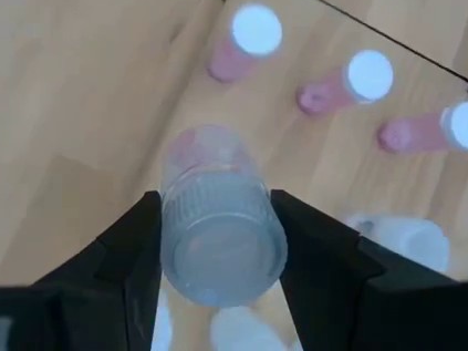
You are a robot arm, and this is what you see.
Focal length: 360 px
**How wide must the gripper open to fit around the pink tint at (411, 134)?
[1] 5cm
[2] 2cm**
[2] 2cm

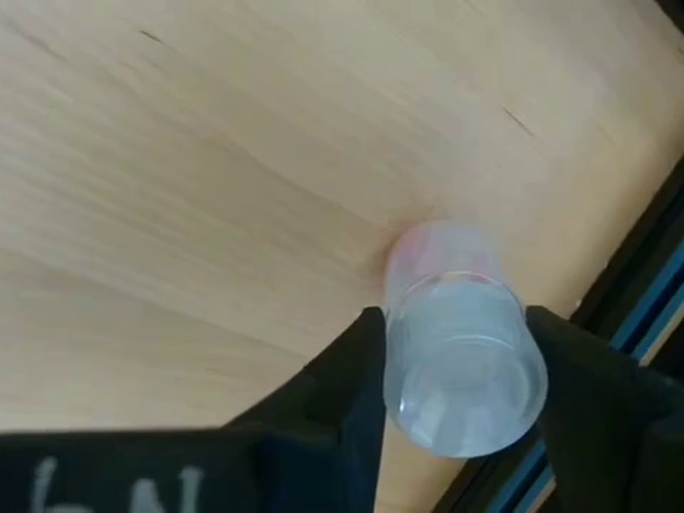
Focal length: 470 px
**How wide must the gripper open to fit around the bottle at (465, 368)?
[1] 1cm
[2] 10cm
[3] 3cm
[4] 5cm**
[3] 3cm

